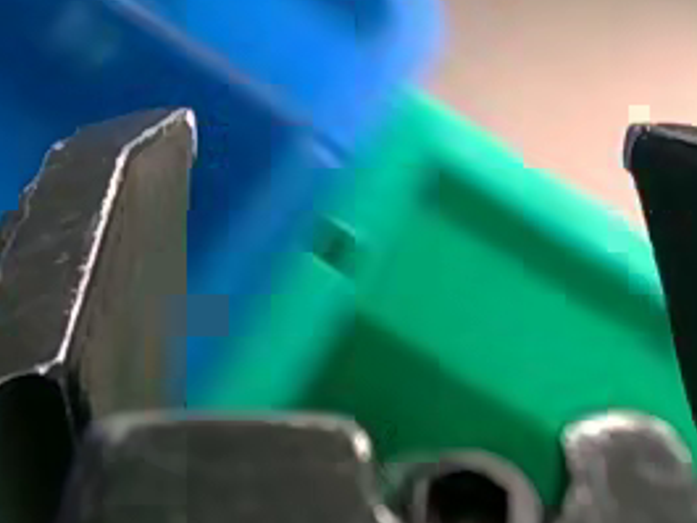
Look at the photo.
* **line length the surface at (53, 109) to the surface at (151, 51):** 25 millimeters
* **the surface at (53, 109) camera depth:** 216 millimeters
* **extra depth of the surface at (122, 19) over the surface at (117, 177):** 149 millimeters
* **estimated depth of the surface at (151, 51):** 225 millimeters
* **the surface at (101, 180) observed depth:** 77 millimeters
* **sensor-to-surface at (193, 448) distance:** 59 millimeters
